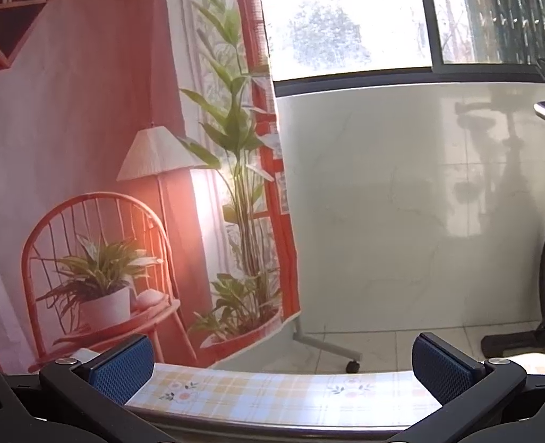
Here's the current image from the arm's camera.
[request] Which is the more faraway one, the surface at (292, 24) or the surface at (507, 102)?
a. the surface at (507, 102)
b. the surface at (292, 24)
[reply] b
[request] How far is the surface at (385, 101) away from the surface at (440, 258)?
a. 3.2 feet
b. 2.1 feet
[reply] b
[request] Depth of the surface at (443, 131) from the viewer?
a. 6.4 feet
b. 3.0 feet
c. 4.3 feet
d. 9.4 feet
[reply] c
[request] camera to the surface at (499, 303) distance pls
a. 2.2 feet
b. 1.0 feet
c. 4.6 feet
[reply] c
[request] So how far away from us is the surface at (303, 370) in this picture?
a. 8.4 feet
b. 4.5 feet
[reply] b
